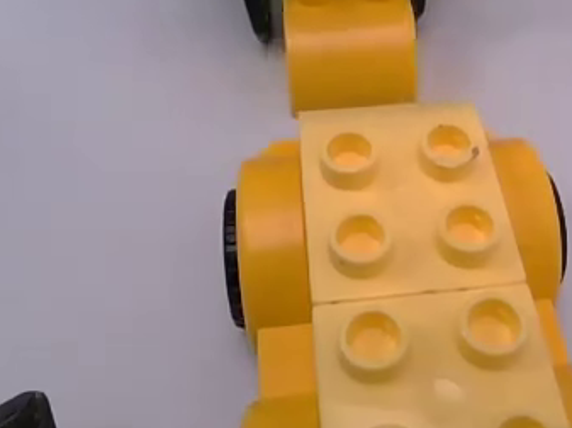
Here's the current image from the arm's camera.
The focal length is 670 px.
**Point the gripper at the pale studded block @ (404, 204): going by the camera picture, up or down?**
Head up to aim at the pale studded block @ (404, 204).

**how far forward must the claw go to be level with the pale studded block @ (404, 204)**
That'd be 2.2 centimeters.

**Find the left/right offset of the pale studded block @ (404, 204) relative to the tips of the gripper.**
Should be 0.3 centimeters to the right.

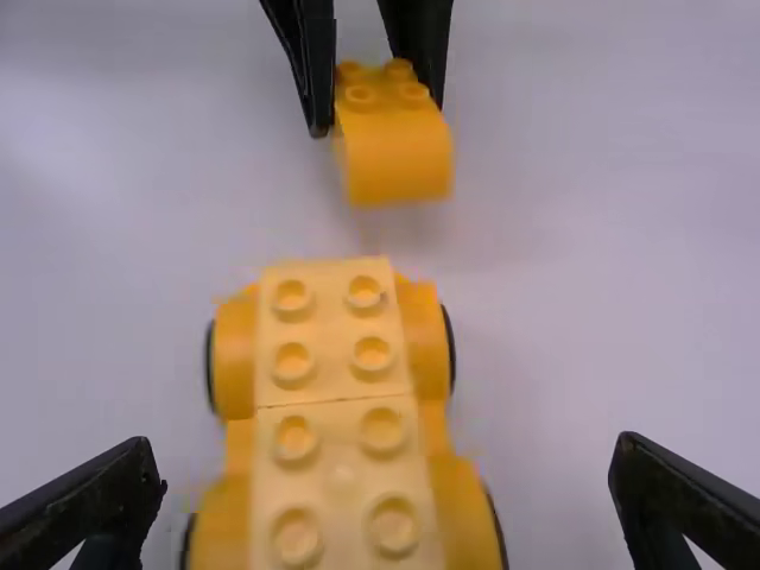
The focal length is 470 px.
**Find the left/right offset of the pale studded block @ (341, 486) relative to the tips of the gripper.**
Should be 0.8 centimeters to the left.

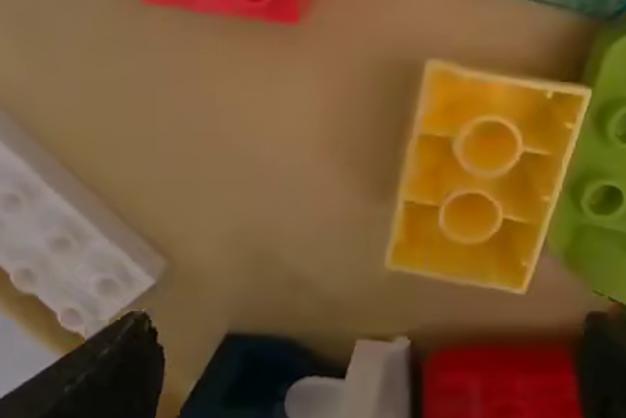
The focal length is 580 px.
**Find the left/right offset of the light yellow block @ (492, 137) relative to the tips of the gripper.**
Should be 2.7 centimeters to the right.

